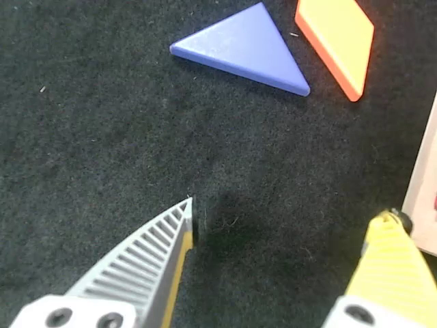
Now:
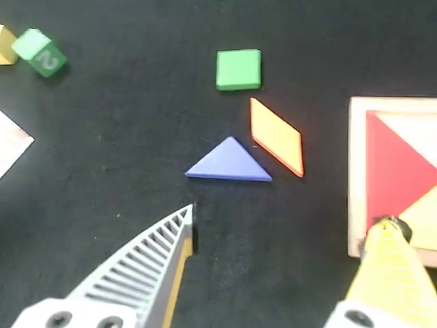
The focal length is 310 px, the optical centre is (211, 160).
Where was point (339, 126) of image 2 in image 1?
[434, 36]
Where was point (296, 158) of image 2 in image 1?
[358, 68]
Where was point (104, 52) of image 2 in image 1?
out of view
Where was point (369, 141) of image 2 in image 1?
out of view
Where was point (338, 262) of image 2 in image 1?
hidden
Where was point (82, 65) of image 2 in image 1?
out of view
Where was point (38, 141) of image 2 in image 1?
out of view
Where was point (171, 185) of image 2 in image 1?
[141, 63]
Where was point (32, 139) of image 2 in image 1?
out of view
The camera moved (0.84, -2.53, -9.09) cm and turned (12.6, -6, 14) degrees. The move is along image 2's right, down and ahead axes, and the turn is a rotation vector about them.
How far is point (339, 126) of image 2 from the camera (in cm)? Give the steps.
Same point in image 1: (434, 36)
Lens distortion: small
With the camera's turn undone = (434, 36) rotated by (-12.6, 6, -14) degrees = (436, 50)
Shift in x = 436 − 339 = 97 px
Pixels from centre = 436 − 211 = 225 px
Depth = (focal length × move right − pixels from centre × move ahead) / shift = (310 × 0.84 − 225 × (-9.09)) / 97 = (260.4 − (-2045.25)) / 97 = 2305.65 / 97 = 23.8 cm
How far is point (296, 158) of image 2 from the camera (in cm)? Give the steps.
Same point in image 1: (358, 68)
Lens distortion: small
With the camera's turn undone = (358, 68) rotated by (-12.6, 6, -14) degrees = (372, 99)
Shift in x = 372 − 296 = 76 px
Pixels from centre = 372 − 211 = 161 px
Depth = (focal length × move right − pixels from centre × move ahead) / shift = (310 × 0.84 − 161 × (-9.09)) / 76 = (260.4 − (-1463.49)) / 76 = 1723.89 / 76 = 22.7 cm
